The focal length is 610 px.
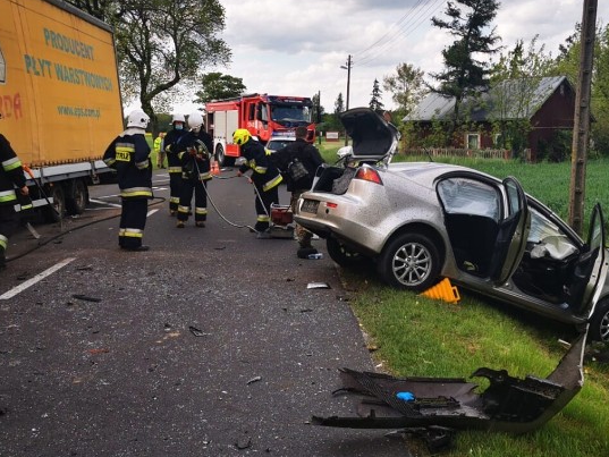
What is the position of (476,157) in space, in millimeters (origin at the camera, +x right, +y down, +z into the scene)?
(12055, -4997, 41680)

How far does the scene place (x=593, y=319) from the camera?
265 inches

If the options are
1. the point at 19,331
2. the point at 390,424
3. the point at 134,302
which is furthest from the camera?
the point at 134,302

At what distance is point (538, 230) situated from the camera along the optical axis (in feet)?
21.7

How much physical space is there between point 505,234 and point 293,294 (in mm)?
2336

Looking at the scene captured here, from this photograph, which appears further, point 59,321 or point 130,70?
point 130,70

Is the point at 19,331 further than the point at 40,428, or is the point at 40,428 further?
the point at 19,331

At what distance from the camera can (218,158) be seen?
30.7 m

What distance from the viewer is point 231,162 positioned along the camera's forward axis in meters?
30.4

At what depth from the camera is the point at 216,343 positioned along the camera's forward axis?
5.00 meters

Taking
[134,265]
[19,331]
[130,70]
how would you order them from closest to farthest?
[19,331] → [134,265] → [130,70]

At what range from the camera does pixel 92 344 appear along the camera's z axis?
494cm

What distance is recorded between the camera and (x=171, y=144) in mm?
11071

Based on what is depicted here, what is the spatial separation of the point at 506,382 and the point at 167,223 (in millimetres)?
9192

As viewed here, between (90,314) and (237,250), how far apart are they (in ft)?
12.0

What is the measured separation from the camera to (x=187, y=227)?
37.7 feet

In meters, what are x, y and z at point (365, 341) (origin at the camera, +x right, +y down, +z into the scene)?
(0.52, 0.95, 5.10)

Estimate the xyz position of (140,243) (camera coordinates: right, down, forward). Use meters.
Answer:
(-2.37, 0.21, 8.93)

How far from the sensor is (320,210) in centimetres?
692

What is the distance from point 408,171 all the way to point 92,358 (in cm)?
391

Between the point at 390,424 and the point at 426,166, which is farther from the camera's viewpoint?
the point at 426,166

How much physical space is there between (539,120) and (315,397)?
47.5 m

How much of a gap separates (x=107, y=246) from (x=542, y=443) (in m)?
7.27
